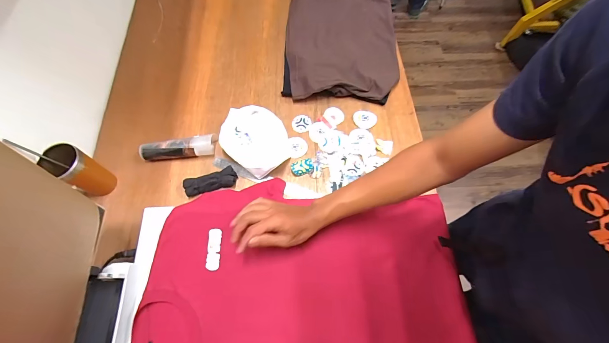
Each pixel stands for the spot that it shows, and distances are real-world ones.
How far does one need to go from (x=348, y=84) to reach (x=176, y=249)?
593 mm

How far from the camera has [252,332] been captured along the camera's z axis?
0.487 metres

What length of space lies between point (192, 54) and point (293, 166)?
523 mm

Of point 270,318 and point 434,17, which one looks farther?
point 434,17

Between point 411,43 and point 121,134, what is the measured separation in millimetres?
1979

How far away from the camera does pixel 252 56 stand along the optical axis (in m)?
0.846

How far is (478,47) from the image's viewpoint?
2008 millimetres

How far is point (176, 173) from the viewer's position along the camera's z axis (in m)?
0.709

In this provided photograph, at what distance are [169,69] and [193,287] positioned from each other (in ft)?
2.236

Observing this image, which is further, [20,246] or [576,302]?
[20,246]

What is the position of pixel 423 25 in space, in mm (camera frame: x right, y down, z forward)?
(923, -1134, 2084)

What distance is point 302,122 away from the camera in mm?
762

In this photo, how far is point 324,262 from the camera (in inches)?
21.01

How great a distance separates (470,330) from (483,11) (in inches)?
98.35

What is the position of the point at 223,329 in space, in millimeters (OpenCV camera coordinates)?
(-147, 284, 484)

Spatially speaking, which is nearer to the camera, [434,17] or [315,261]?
[315,261]

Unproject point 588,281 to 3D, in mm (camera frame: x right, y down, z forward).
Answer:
(308, 119, 292)

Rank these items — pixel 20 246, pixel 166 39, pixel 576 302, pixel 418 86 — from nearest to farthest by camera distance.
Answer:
pixel 576 302
pixel 20 246
pixel 166 39
pixel 418 86

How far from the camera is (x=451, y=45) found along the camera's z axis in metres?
2.025

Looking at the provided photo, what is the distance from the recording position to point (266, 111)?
73.0cm

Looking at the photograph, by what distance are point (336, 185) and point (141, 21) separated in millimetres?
879

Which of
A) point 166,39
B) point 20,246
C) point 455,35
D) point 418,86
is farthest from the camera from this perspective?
point 455,35

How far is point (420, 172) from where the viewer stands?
42.4 centimetres
